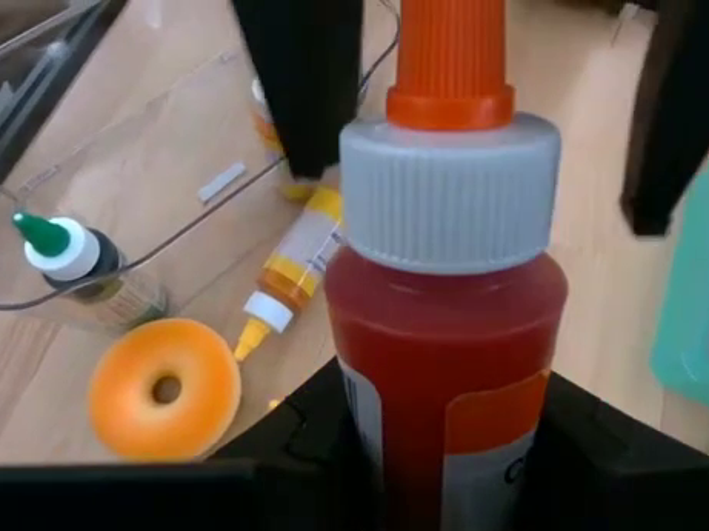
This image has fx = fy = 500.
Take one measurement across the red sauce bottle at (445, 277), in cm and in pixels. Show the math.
Real span ≈ 3.1 cm
Edges: (326, 277), (565, 277)
Apparent span = 565 − 326 = 239 px
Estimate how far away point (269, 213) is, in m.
0.349
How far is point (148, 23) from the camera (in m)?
0.407
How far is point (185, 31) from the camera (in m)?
0.406
